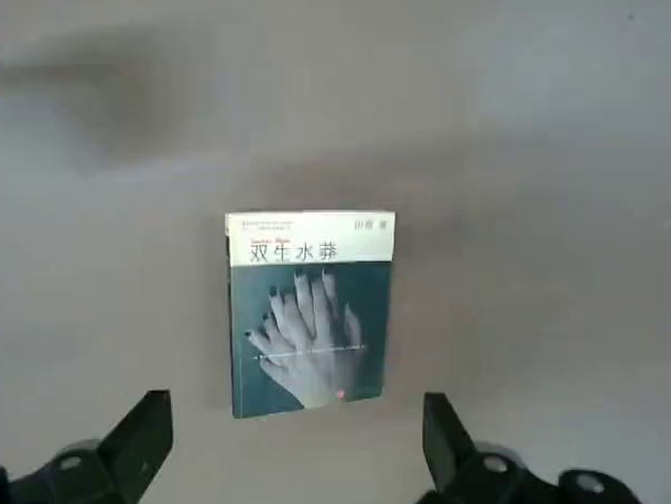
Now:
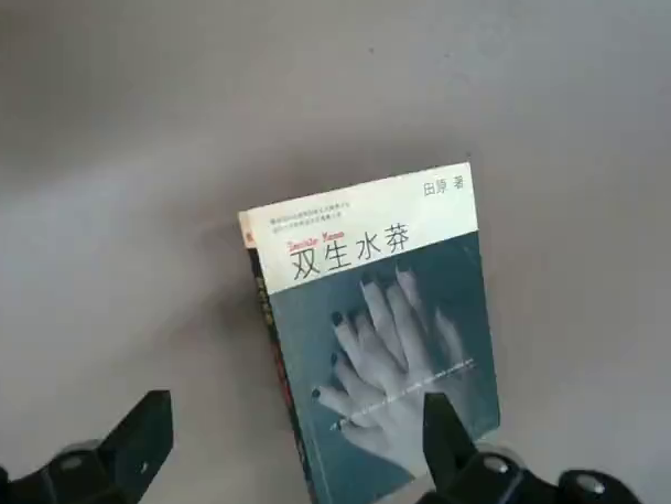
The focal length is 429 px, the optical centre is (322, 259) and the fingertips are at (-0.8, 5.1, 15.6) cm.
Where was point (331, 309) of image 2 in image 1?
[270, 285]
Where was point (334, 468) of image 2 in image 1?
[249, 383]
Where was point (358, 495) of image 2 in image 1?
[262, 405]
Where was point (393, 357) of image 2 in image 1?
[307, 327]
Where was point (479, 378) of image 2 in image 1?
[370, 360]
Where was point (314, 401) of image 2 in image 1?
[245, 338]
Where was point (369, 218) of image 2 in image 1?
[310, 235]
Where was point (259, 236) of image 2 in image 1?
[232, 230]
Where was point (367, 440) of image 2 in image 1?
[276, 373]
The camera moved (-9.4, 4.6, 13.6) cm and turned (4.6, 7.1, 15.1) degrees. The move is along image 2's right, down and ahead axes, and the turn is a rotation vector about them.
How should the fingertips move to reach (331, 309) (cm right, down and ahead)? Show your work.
Same point in image 1: (270, 285)
Lens distortion: small
Corrected for the turn = (270, 285) rotated by (-4.6, -7.1, -15.1) degrees = (228, 341)
Shift in x = 228 - 331 = -103 px
Pixels from centre = 228 - 322 = -94 px
Depth = (focal length · move right - pixels from centre · move ahead) / shift = (429 · (-9.4) - (-94) · 13.6) / (-103) = (-4032.6 - (-1278.4)) / (-103) = -2754.2 / (-103) = 26.7 cm
Right of the camera = (x - centre x) · depth / focal length = (331 - 322) · 26.7 / 429 = 0.6 cm
Down from the camera = (y - centre y) · depth / focal length = (309 - 259) · 26.7 / 429 = 3.1 cm
From the fingertips = (right, down, depth) - fingertips = (0.6, 3.1, 26.7) - (-0.8, 5.1, 15.6) = (1.4, -2.0, 11.1) cm
Between the fingers? no
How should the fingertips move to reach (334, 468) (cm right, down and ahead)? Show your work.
Same point in image 1: (249, 383)
Lens distortion: small
Corrected for the turn = (249, 383) rotated by (-4.6, -7.1, -15.1) degrees = (232, 448)
Shift in x = 232 - 334 = -102 px
Pixels from centre = 232 - 322 = -90 px
Depth = (focal length · move right - pixels from centre · move ahead) / shift = (429 · (-9.4) - (-90) · 13.6) / (-102) = (-4032.6 - (-1224)) / (-102) = -2808.6 / (-102) = 27.5 cm
Right of the camera = (x - centre x) · depth / focal length = (334 - 322) · 27.5 / 429 = 0.8 cm
Down from the camera = (y - centre y) · depth / focal length = (468 - 259) · 27.5 / 429 = 13.4 cm
From the fingertips = (right, down, depth) - fingertips = (0.8, 13.4, 27.5) - (-0.8, 5.1, 15.6) = (1.6, 8.3, 11.9) cm
Between the fingers? no
